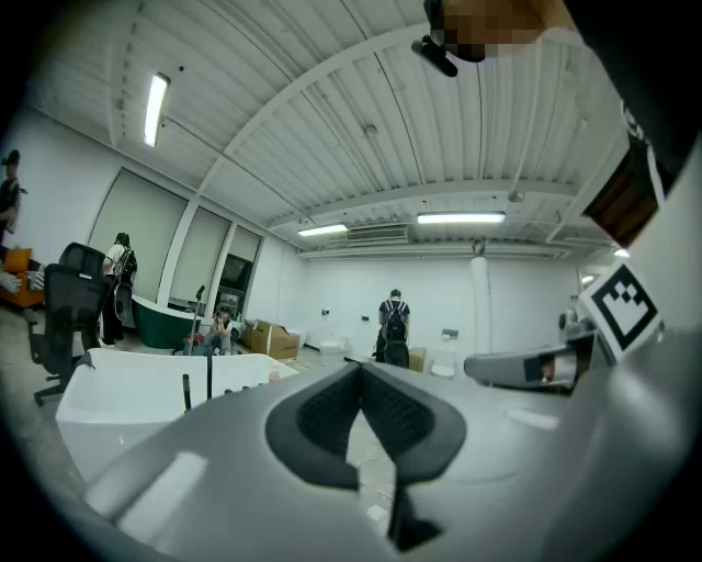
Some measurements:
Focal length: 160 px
Which is at a greater distance from the camera, the surface at (x=248, y=333) or the surface at (x=291, y=321)? surface at (x=291, y=321)
Tell which is farther away: the surface at (x=255, y=155) or the surface at (x=227, y=229). surface at (x=227, y=229)
How far is the surface at (x=306, y=155) from me, looking through this camera, in meters? Number only. 1.67
Could you figure out which of the surface at (x=412, y=313) and the surface at (x=296, y=300) is farther away? surface at (x=296, y=300)
Roughly how far is the surface at (x=296, y=300) from the surface at (x=412, y=313) in the actual scene, in meters? Number only. 2.98
